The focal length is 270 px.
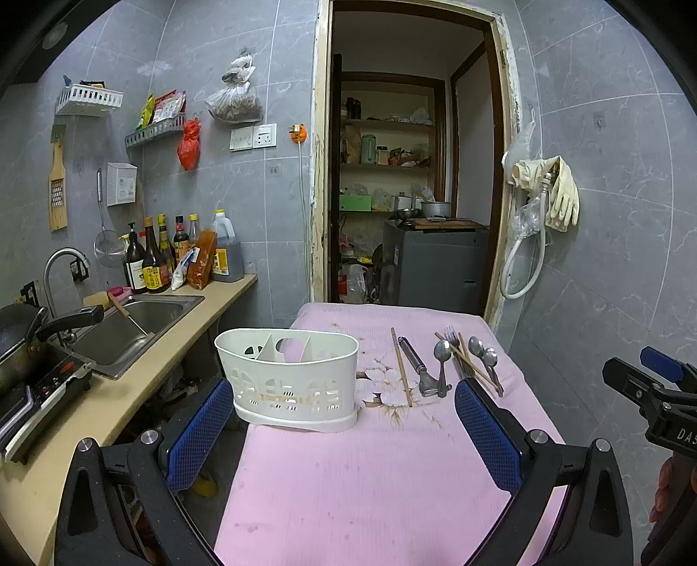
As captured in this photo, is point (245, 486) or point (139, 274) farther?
point (139, 274)

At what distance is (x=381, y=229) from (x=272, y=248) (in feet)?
4.436

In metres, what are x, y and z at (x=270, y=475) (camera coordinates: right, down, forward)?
(-0.091, 0.213, 0.273)

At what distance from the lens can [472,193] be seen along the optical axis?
1.473 m

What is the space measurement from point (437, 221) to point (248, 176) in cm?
95.9

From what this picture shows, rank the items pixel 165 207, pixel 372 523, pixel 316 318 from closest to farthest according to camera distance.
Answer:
pixel 372 523, pixel 316 318, pixel 165 207

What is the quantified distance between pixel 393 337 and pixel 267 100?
872mm

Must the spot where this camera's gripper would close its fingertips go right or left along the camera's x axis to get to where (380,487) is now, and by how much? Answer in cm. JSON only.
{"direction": "right", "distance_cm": 4.3}

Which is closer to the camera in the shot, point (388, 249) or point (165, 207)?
point (165, 207)

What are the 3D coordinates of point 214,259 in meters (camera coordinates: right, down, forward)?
(-0.448, -0.150, 0.842)

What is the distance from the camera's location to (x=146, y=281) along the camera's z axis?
75.2cm

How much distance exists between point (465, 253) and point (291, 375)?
4.032 feet

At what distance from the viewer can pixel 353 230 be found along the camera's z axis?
6.883 feet

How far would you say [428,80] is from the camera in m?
1.529

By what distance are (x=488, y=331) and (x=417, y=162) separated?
5.909ft

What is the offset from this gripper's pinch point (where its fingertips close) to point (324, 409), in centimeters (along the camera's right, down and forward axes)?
(-2.6, 10.2, 19.7)

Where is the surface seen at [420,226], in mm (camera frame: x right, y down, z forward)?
(373, -376, 1243)

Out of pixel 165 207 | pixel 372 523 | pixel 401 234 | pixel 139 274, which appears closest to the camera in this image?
pixel 372 523

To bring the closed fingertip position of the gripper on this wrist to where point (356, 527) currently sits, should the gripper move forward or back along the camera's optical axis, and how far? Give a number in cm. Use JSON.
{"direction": "forward", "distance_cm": 8.1}

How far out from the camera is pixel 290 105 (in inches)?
28.07

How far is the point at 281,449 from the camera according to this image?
0.312m

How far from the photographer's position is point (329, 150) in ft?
2.840

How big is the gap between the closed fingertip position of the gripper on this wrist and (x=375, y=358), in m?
0.391

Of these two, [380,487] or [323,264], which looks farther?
[323,264]

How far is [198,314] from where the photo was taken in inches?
25.32

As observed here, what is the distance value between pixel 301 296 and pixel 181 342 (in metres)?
0.527

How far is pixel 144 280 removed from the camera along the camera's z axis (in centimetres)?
75.6
